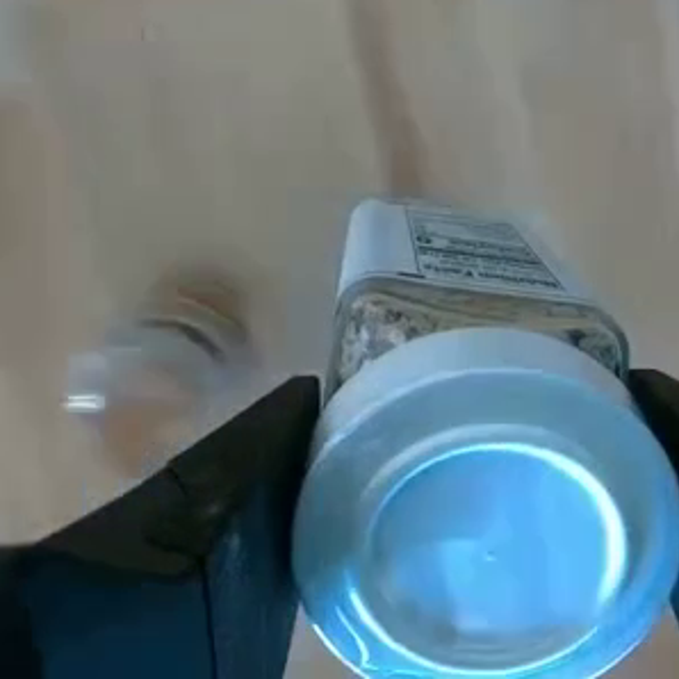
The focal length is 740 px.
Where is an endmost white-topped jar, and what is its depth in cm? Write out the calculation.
Position in the image: (491, 516)
Edge pixels: (318, 425), (678, 494)
Span in the image = sqrt((678 - 318)**2 + (494 - 425)**2) = 367 px
Real span ~ 4.0 cm
Depth = focal length * real span / span in the image = 740 * 4.0 / 367 = 8.1 cm
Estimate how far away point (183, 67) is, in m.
0.206
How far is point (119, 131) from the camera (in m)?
0.210
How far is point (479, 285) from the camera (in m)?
0.107
